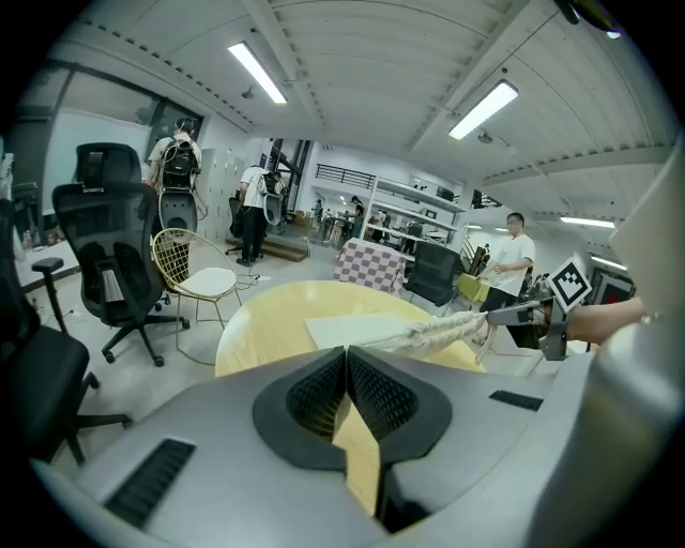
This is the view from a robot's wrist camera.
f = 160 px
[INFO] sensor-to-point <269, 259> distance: 2.9 metres
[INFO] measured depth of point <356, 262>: 1.7 metres
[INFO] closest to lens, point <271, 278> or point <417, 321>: Point <417, 321>
